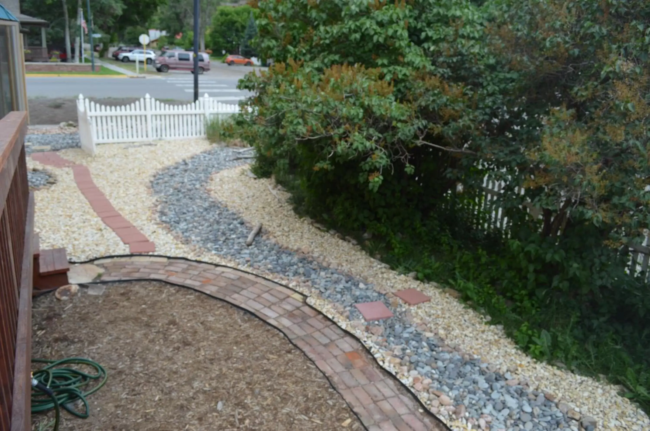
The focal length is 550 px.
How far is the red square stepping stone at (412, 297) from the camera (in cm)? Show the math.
Endpoints: (393, 293), (430, 298)
Real size ≈ 33.8 cm
Apparent size = sqrt((430 - 393)^2 + (298 - 293)^2) = 37 px
Distance = focal length * real size / apparent size = 550 * 33.8 / 37 = 502.4 cm
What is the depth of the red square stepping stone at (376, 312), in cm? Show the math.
Endpoints: (355, 305), (393, 315)
Real size ≈ 33.9 cm
Apparent size = sqrt((393 - 355)^2 + (315 - 305)^2) = 39 px
Distance = focal length * real size / apparent size = 550 * 33.9 / 39 = 478.1 cm
